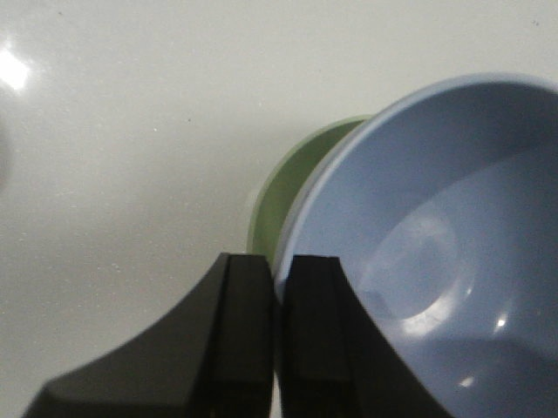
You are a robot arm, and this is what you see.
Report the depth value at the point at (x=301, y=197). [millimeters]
128 millimeters, roughly.

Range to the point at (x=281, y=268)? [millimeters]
It's about 110 millimeters away.

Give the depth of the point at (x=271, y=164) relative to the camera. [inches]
Around 10.3 inches.

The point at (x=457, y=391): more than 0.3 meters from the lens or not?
no

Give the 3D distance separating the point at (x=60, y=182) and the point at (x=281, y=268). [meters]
Looks like 0.185 meters.

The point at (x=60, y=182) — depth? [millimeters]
Around 244 millimeters.

